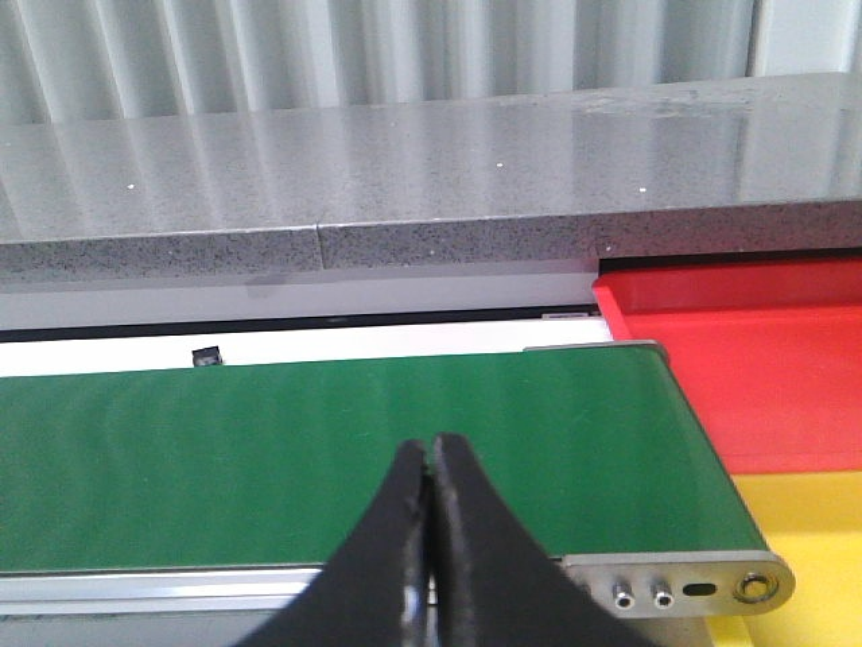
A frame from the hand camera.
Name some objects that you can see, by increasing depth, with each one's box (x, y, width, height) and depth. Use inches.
green board: [0, 345, 766, 228]; 11.6 in
yellow plastic bin: [710, 472, 152, 175]; 13.0 in
red plastic bin: [594, 259, 268, 214]; 18.8 in

